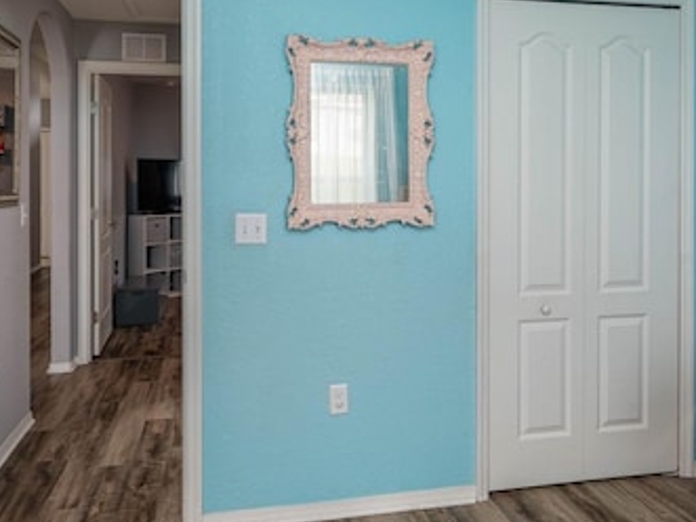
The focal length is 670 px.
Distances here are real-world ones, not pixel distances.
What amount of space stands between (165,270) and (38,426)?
151 inches

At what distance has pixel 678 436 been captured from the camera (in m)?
3.03

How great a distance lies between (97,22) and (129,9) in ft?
1.57

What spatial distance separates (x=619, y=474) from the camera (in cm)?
301

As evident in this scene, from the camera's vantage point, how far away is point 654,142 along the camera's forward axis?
2.84 meters

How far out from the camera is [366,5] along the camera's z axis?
2.53 metres

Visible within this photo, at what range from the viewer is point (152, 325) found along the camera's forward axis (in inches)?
242

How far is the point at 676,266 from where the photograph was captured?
2.92 metres

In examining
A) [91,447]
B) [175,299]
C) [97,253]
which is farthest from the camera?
[175,299]

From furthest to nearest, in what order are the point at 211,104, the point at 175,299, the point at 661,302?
the point at 175,299 → the point at 661,302 → the point at 211,104

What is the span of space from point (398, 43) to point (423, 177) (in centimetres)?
54

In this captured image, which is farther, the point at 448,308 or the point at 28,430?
the point at 28,430

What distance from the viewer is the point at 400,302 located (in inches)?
106

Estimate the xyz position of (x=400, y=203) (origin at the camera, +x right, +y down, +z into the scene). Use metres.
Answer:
(0.21, -0.24, 2.64)

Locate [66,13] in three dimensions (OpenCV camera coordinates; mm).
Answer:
(-1868, -1646, 4356)

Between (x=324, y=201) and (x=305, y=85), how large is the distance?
0.45 metres

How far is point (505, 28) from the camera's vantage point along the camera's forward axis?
8.72ft

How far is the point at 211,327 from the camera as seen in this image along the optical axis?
2563 mm

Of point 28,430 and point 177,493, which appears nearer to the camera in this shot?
point 177,493

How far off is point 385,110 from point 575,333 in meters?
1.27

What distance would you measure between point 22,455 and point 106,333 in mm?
2179

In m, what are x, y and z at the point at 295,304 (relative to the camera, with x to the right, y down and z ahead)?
(-0.20, 0.16, 2.61)

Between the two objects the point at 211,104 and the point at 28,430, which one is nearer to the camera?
the point at 211,104
